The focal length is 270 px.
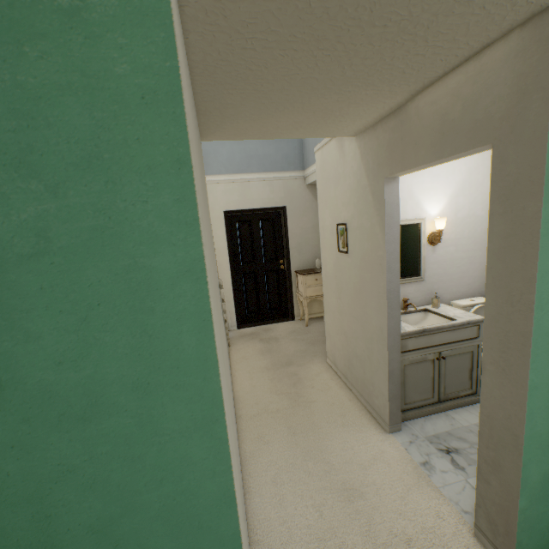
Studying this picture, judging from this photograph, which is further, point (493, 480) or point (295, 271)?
point (295, 271)

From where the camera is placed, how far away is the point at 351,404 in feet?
9.07

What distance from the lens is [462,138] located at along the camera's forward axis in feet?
4.41

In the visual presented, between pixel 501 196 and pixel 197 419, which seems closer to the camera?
pixel 197 419

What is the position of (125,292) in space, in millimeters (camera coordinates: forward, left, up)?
(561, 304, -38)

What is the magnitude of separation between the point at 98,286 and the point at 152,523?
22.9 inches

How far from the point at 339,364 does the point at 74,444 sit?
118 inches

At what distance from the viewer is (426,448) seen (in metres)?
2.17

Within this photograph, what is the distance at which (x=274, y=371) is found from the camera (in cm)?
351

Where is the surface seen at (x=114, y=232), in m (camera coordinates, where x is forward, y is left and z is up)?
(0.54, 0.31, 0.08)

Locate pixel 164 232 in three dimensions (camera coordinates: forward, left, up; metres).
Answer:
(0.56, 0.22, 0.09)

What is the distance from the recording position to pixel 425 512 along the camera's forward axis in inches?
67.2

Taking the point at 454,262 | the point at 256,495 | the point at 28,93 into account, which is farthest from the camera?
the point at 454,262

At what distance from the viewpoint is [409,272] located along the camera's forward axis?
284cm

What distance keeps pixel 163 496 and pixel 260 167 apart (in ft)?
15.6

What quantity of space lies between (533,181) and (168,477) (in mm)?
1573

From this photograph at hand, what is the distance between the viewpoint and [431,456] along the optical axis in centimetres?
209

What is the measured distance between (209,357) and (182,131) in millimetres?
474

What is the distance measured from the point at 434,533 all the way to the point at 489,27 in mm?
2508

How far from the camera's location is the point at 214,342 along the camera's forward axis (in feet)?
2.02

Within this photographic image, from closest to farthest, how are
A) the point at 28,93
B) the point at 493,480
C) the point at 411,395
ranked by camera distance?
the point at 28,93, the point at 493,480, the point at 411,395

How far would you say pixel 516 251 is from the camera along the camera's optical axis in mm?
1164
